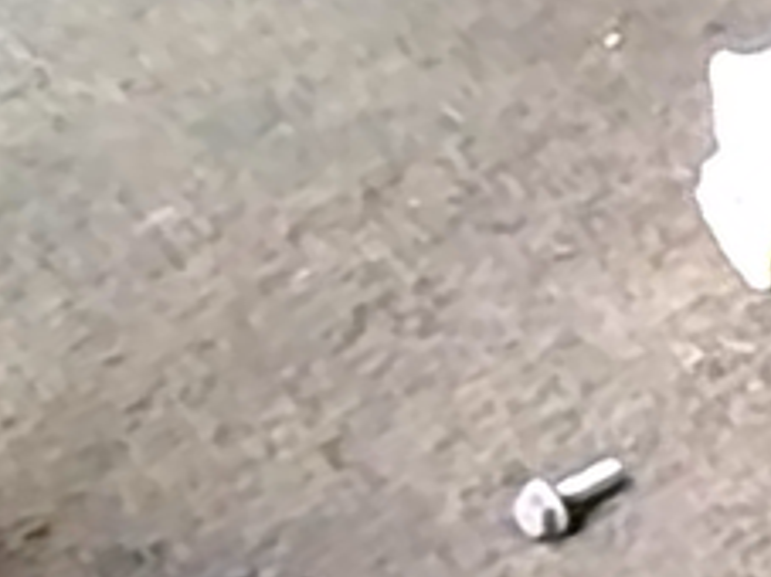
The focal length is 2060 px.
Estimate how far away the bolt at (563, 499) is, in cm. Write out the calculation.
Opposite edges: (510, 516), (631, 479)
Real size: about 3.5 cm
Apparent size = sqrt((631 - 510)^2 + (516 - 479)^2) = 127 px
Distance from the camera = focal length * real size / apparent size = 2060 * 3.5 / 127 = 56.8 cm
